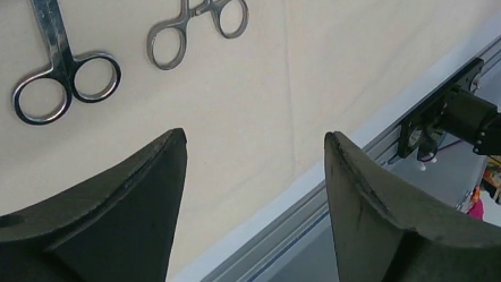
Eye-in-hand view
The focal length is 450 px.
Along where the gripper points, the separation between its tips and the scissors at (x=64, y=66) is 5.9 cm.
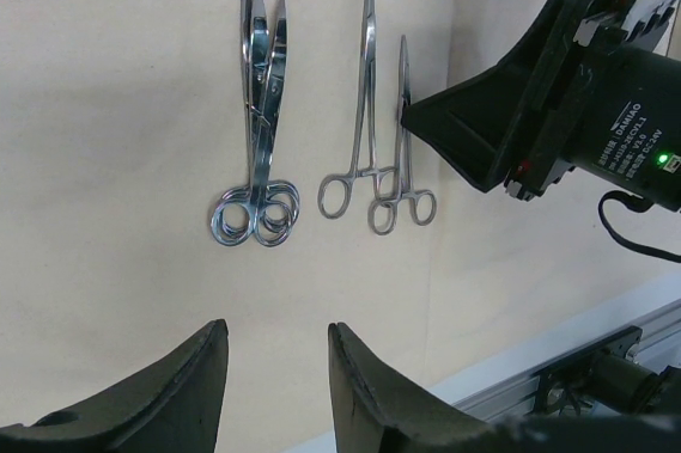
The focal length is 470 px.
Along where the gripper points, the separation between its tips and the thin silver scissors at (x=365, y=98) is 19.0 cm.
